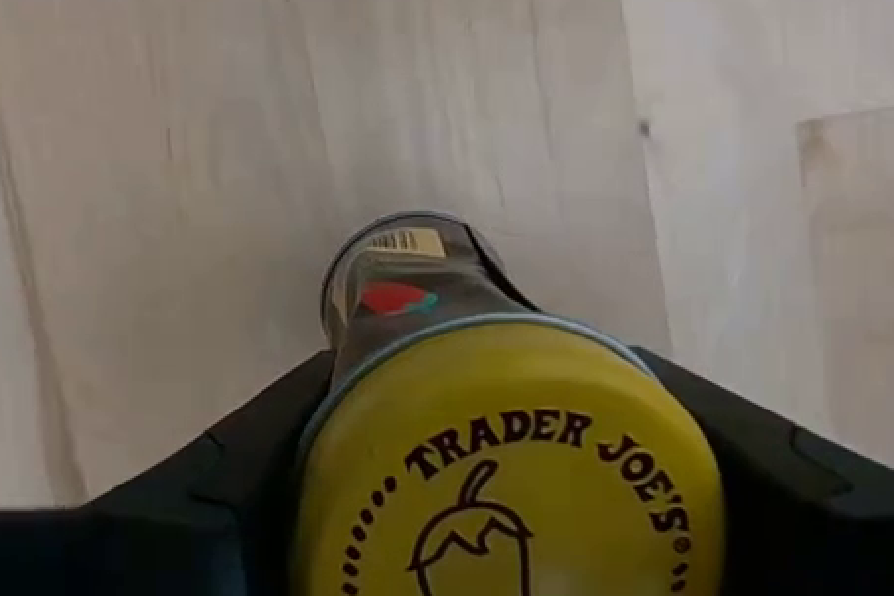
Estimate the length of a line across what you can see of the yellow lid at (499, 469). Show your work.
Actual size: about 4.5 cm
Edge pixels: (304, 469), (715, 469)
Size in the image = 715 - 304 = 411 px
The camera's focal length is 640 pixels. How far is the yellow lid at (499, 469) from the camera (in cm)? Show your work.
Depth = focal length * actual size / size in the image = 640 * 4.5 / 411 = 7.0 cm
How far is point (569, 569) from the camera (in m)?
0.069
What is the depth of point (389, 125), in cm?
19.0
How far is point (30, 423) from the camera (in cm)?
19.7
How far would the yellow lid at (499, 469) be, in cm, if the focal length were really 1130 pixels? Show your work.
Depth = focal length * actual size / size in the image = 1130 * 4.5 / 411 = 12.4 cm
